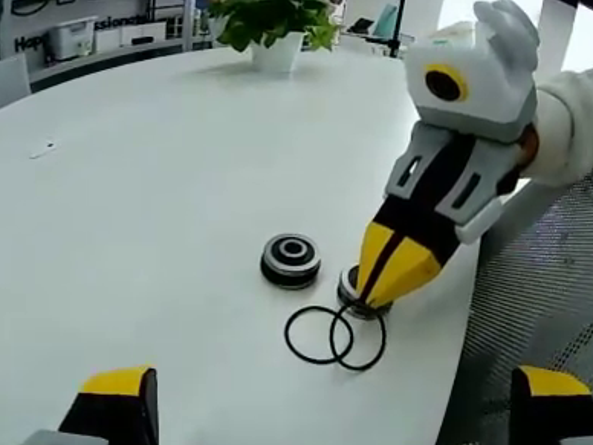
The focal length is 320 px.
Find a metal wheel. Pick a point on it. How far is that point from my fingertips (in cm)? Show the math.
Where the fingertips would meet: at (354, 377), depth ≈ 11.6 cm
Metal wheel: at (289, 257), depth ≈ 22.5 cm
Ahead = object depth - fingertip depth = 22.5 - 11.6 = 10.9 cm
Right of the fingertips ≈ -4.3 cm
Down from the fingertips ≈ -3.6 cm
Straight-line distance = √(ahead² + right² + down²) = √(10.9² + (-4.3)² + (-3.6)²) = 12.3 cm
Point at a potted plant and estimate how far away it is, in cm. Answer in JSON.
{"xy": [263, 6], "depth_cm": 68.3}
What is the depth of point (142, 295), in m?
0.193
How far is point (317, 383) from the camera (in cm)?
17.3
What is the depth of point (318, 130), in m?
0.496
